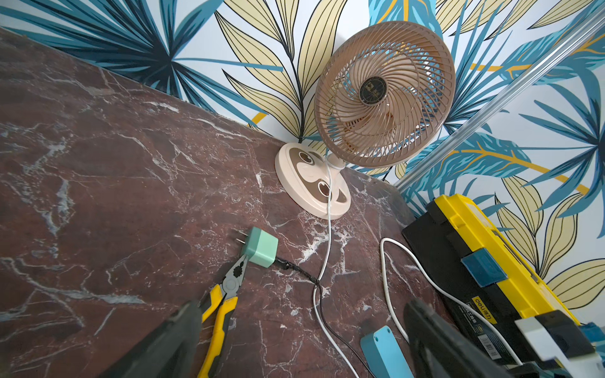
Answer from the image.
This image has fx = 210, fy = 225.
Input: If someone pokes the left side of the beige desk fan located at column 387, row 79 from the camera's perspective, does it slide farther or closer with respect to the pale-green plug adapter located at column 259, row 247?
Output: farther
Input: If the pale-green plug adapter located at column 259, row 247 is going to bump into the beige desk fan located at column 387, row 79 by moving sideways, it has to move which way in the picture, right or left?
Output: right
